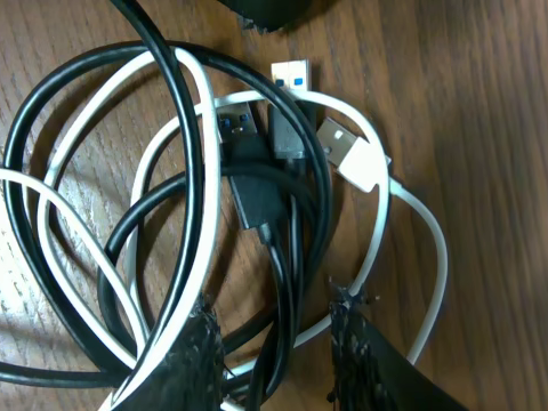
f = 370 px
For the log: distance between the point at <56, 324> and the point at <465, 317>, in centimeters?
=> 14.3 centimeters
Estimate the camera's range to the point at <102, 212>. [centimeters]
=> 11.4 centimeters
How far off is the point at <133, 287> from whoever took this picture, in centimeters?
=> 11.7 centimeters
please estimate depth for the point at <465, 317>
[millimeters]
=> 141 millimeters
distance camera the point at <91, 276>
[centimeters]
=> 11.5 centimeters
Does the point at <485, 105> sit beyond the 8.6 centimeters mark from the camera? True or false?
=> true
